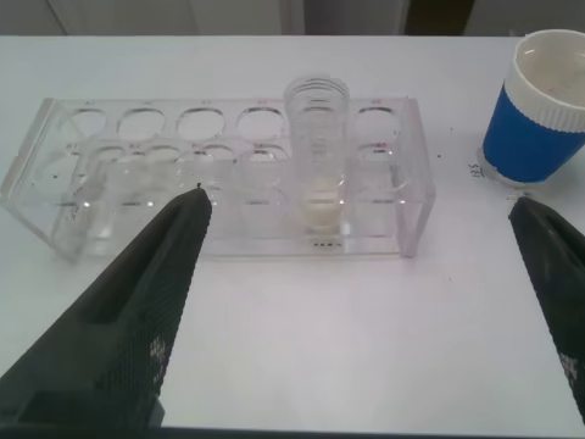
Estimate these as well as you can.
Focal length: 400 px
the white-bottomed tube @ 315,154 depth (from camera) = 22.2 centimeters
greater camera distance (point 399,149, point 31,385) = point 399,149
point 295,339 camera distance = 24.2 centimeters
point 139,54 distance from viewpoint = 38.7 centimeters
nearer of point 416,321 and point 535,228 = point 535,228
